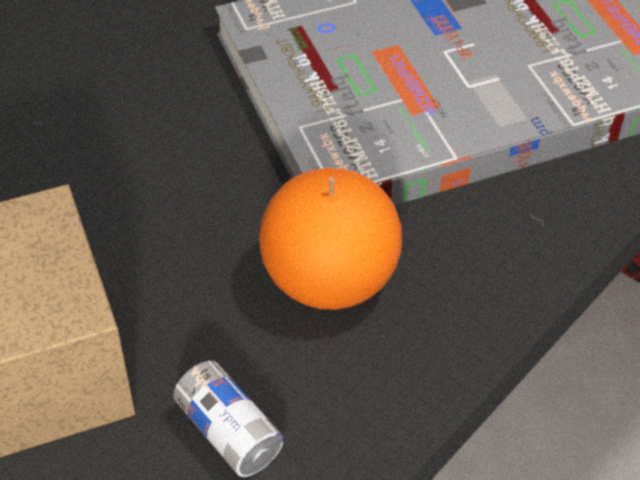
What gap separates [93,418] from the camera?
556mm

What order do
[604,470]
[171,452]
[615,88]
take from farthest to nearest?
[604,470] → [615,88] → [171,452]

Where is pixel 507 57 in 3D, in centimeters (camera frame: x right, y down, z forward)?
(10.9, -10.6, 70.1)

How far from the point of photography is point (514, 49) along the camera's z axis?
705 millimetres

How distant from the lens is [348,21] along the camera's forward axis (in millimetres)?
721

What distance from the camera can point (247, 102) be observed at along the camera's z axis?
70.5 cm

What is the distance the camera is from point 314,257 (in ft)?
1.847

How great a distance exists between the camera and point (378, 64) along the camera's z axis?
696 millimetres

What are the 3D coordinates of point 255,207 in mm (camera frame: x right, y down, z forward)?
(-35, -18, 652)

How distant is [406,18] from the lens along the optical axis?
0.723m

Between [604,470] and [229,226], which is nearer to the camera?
[229,226]

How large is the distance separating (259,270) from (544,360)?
2.598ft

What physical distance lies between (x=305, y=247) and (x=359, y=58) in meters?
0.177

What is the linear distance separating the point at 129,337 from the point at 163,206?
8.7 centimetres

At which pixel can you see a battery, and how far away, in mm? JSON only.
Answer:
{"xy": [228, 418], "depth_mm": 536}

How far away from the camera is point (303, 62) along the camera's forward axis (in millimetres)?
697

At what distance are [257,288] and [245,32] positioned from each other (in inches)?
6.97
